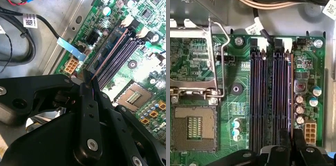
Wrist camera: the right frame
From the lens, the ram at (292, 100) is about 6.7 in away.
